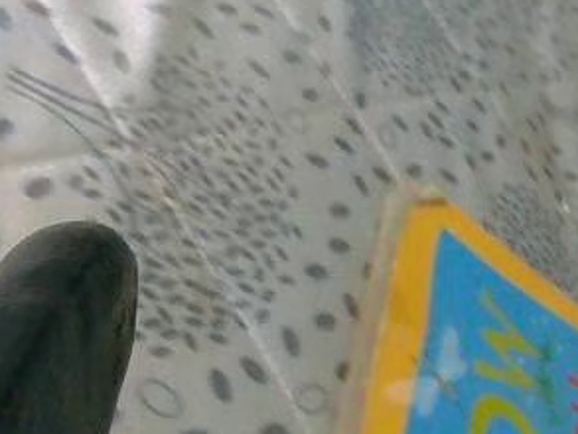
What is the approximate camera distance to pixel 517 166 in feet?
1.136

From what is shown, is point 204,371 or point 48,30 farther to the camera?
point 48,30

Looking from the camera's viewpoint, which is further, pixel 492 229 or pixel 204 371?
pixel 492 229

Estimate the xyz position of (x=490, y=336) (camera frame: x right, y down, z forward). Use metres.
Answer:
(0.069, 0.041, 0.268)

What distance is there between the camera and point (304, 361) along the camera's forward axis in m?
0.224

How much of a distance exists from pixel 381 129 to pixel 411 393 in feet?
0.360

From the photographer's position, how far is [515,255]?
0.303m

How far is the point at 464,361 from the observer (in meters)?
0.254

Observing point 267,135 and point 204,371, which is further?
point 267,135

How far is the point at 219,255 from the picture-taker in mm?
227

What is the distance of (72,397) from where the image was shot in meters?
0.080

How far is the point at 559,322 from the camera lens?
0.296 m

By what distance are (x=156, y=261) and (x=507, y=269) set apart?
141 mm

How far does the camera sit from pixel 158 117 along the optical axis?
9.59 inches

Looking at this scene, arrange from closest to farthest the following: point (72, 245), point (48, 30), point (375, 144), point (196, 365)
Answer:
point (72, 245) < point (196, 365) < point (48, 30) < point (375, 144)

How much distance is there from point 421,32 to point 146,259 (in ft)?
0.658

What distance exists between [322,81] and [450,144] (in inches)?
2.50

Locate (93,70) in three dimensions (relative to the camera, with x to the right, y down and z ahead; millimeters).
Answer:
(-57, -43, 240)

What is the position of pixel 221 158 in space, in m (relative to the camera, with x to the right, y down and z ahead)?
(-0.020, -0.018, 0.248)

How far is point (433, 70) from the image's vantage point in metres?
0.349

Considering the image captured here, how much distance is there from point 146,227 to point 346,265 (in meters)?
0.067

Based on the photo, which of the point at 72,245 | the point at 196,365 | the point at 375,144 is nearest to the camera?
the point at 72,245

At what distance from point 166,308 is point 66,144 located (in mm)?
53
